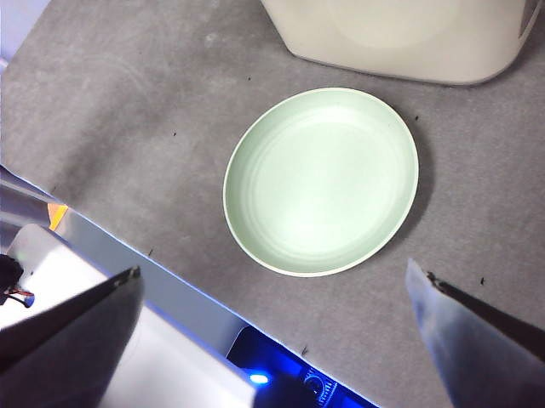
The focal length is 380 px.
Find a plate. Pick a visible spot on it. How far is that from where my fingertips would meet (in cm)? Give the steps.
Where the fingertips would meet: pixel (278, 276), depth ≈ 13.4 cm
Plate: pixel (324, 182), depth ≈ 39.6 cm
Ahead = object depth - fingertip depth = 39.6 - 13.4 = 26.2 cm
Right of the fingertips ≈ 4.6 cm
Down from the fingertips ≈ -4.7 cm
Straight-line distance = √(ahead² + right² + down²) = √(26.2² + 4.6² + (-4.7)²) = 27.0 cm
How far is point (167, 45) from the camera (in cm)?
57.1
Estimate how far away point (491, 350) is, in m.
0.09
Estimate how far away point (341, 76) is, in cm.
43.2
